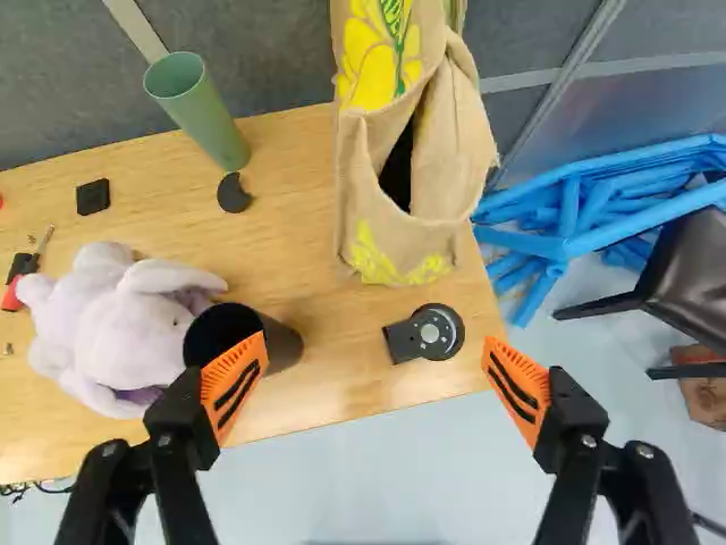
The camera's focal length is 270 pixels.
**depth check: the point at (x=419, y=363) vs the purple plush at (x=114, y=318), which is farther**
point at (x=419, y=363)

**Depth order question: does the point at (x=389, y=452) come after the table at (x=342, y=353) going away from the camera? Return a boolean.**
True

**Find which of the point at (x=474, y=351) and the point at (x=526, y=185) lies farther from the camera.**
point at (x=526, y=185)

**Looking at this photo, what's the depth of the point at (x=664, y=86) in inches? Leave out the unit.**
29.9

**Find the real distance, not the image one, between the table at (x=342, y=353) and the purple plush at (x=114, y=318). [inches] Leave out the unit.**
11.1

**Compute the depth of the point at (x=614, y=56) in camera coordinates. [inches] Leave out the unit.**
24.8

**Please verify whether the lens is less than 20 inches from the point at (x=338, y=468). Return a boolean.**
False

